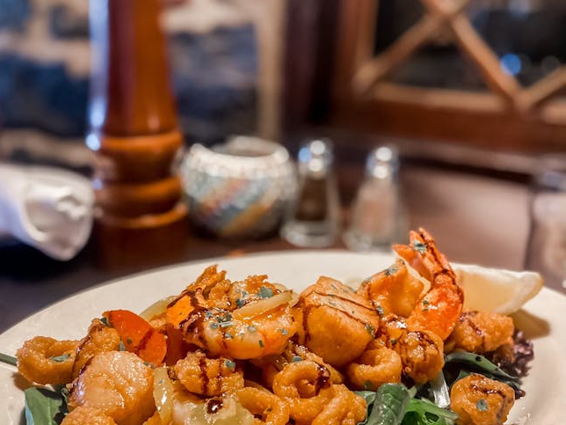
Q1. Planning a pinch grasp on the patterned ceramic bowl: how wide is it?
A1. Something like 0.084 m.

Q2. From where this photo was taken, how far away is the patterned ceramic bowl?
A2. Its depth is about 0.848 m.

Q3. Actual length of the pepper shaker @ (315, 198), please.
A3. Approximately 0.084 m.

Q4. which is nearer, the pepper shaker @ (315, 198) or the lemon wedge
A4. The lemon wedge is nearer the lens.

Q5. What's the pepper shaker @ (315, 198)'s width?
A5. Something like 0.033 m.

